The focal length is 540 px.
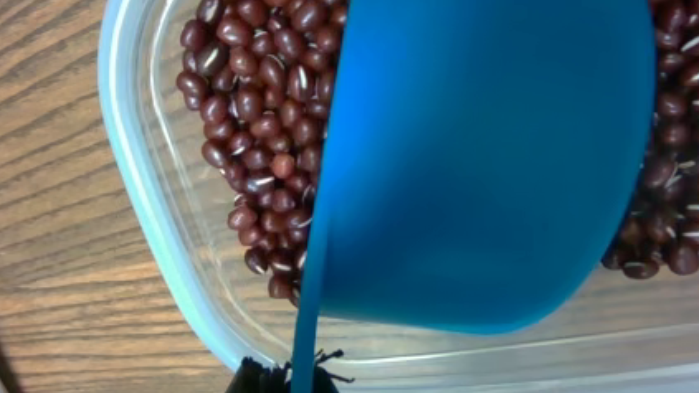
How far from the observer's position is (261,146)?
122 mm

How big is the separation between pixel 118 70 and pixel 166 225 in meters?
0.034

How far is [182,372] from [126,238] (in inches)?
2.53

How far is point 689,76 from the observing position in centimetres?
11.9

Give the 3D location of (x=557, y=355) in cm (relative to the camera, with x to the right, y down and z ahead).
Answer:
(7.2, 5.6, 19.5)

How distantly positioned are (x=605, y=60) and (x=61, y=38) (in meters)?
0.169

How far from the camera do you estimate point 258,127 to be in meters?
0.121

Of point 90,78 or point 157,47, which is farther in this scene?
point 90,78

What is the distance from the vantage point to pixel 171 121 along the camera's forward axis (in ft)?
0.375

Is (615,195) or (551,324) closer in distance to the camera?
(615,195)

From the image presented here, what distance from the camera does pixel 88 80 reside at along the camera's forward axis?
0.597 ft

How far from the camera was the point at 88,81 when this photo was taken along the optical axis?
0.182 metres

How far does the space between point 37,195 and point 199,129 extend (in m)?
0.121

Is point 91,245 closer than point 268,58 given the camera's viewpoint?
No

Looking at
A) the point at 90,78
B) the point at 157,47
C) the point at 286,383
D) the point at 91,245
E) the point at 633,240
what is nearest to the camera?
the point at 286,383

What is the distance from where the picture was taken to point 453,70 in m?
0.096

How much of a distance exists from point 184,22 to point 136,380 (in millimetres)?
179

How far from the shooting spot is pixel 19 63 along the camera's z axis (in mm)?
183

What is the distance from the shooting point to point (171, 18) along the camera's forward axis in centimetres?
10.6

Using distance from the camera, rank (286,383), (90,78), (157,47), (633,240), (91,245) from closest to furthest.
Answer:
(286,383), (157,47), (633,240), (90,78), (91,245)

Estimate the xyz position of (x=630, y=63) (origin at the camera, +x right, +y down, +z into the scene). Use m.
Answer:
(0.050, -0.024, 0.100)

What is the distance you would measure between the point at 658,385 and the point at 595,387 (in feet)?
0.065

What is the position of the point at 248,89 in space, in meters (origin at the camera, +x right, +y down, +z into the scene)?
(-0.023, -0.024, 0.119)
